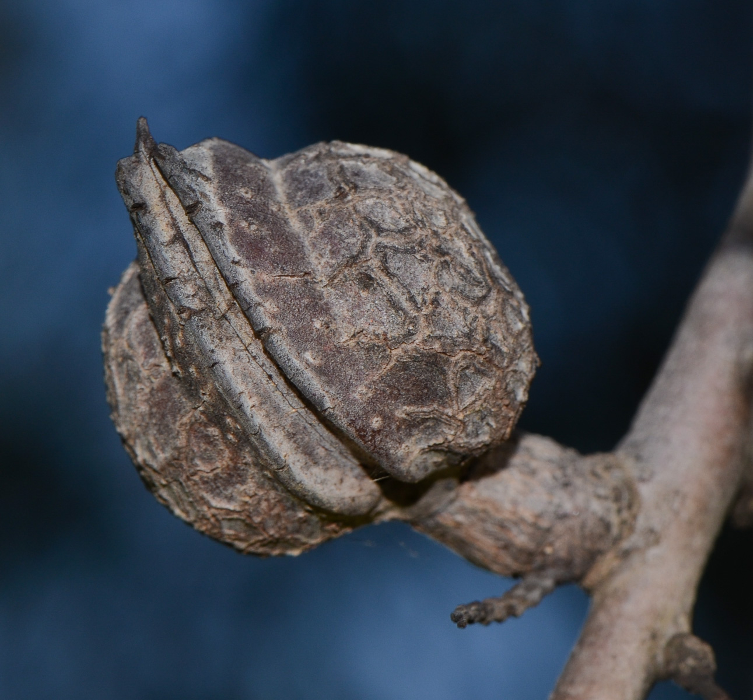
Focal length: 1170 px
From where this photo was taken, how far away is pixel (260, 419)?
6.7 cm.

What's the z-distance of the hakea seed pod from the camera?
6.6 cm.

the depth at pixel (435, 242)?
7.0 cm.

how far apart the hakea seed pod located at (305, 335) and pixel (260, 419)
0.6 cm.

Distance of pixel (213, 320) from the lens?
6.7 cm.

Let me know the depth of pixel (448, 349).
6.9 cm.

